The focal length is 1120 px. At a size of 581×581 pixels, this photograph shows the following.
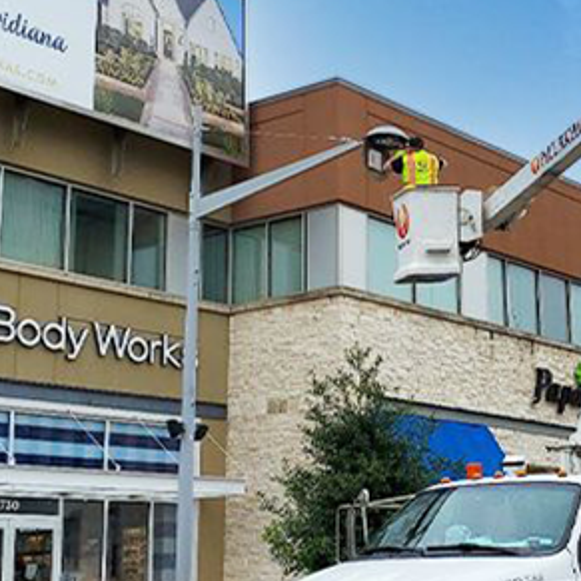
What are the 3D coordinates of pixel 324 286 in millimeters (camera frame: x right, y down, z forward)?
(718, -83, 23812)

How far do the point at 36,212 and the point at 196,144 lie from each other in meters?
6.96

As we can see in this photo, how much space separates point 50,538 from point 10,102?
8.32 m

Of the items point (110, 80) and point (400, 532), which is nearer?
point (400, 532)

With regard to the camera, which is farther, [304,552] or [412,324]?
[412,324]

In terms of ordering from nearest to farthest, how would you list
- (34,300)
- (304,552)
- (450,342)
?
(304,552), (34,300), (450,342)

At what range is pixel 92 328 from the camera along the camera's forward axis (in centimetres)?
2231

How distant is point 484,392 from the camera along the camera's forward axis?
86.2ft

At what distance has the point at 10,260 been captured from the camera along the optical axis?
21.6 metres

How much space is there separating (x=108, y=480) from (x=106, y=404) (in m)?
2.24

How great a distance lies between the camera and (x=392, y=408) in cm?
1576

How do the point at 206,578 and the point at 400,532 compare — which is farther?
the point at 206,578

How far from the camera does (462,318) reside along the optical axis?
26090 millimetres

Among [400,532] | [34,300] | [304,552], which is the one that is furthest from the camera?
[34,300]

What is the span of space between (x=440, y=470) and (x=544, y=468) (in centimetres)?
591

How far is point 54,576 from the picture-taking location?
20775 mm

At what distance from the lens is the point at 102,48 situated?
23.3 meters

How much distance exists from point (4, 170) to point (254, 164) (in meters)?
5.69

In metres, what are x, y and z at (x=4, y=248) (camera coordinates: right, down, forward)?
(-5.35, -0.75, 22.08)

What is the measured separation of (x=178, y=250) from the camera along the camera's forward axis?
976 inches

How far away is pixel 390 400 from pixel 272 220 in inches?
397

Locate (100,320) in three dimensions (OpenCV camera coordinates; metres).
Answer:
(-3.69, 0.61, 22.50)

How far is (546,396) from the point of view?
28062 mm
